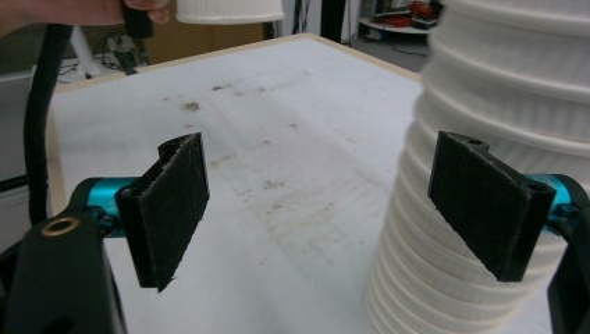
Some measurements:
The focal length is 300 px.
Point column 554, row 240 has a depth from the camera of 9cm.
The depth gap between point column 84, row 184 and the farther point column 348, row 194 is 21cm.
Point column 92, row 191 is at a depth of 8cm.
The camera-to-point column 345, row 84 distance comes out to 50cm.
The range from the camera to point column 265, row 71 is 54cm.
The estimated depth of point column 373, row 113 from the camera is 42cm.
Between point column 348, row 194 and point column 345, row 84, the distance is 26cm.
